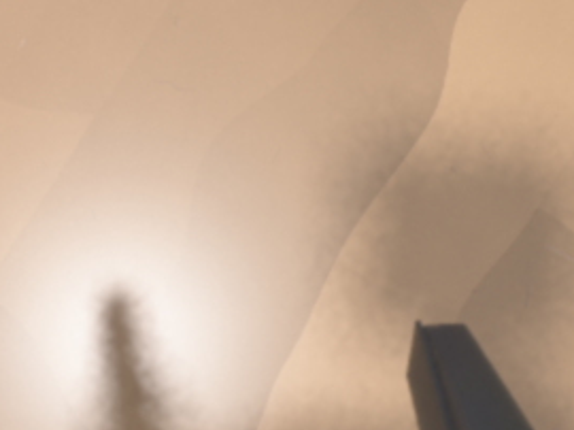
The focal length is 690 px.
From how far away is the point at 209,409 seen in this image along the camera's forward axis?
0.512ft

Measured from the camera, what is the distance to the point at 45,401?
6.07 inches

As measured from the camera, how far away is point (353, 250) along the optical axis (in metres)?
0.162

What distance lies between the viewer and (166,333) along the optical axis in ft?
0.518

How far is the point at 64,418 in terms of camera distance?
15.4 cm
